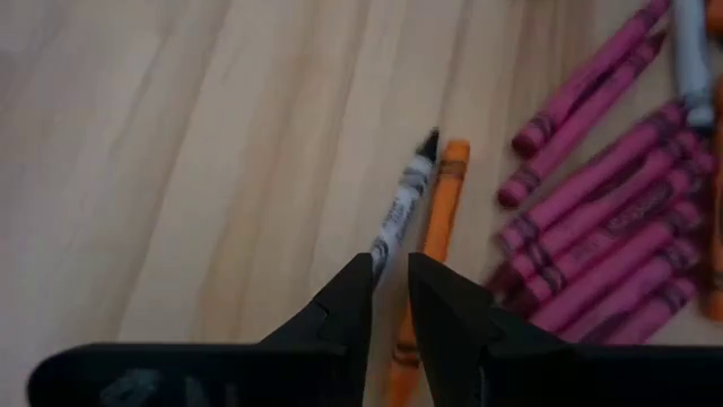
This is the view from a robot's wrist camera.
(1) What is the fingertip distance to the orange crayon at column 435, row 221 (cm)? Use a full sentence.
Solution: The separation between the fingertips and the orange crayon at column 435, row 221 measures 2.2 centimetres.
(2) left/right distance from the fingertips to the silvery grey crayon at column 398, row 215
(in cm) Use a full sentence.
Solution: The horizontal offset in the image from the tool tip to the silvery grey crayon at column 398, row 215 is 0.1 centimetres right.
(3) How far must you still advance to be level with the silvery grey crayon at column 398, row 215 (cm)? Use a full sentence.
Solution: Only counting the approach direction, the silvery grey crayon at column 398, row 215 is forward of the fingertip plane by 1.6 centimetres.
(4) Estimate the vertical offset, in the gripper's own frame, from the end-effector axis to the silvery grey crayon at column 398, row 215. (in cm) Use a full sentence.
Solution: In the gripper's frame, the silvery grey crayon at column 398, row 215 sits relative to its pointing line, up or down, at 1.1 centimetres up.
